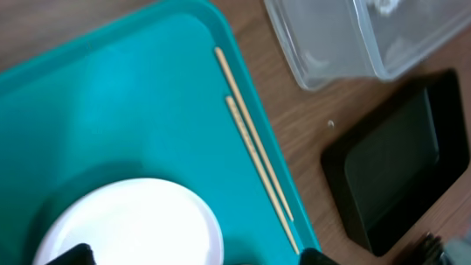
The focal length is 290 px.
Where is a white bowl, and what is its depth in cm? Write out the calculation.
Location: (145, 223)
Edges: (39, 246), (222, 246)
Apparent size = 222 - 39 = 183 px
Actual size ~ 17.9 cm
Depth = focal length * actual size / apparent size = 290 * 17.9 / 183 = 28.4 cm
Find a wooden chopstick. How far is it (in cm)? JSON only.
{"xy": [230, 101], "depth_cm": 31.7}
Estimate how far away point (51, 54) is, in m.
0.235
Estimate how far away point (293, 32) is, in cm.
34.4
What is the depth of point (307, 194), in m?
0.393
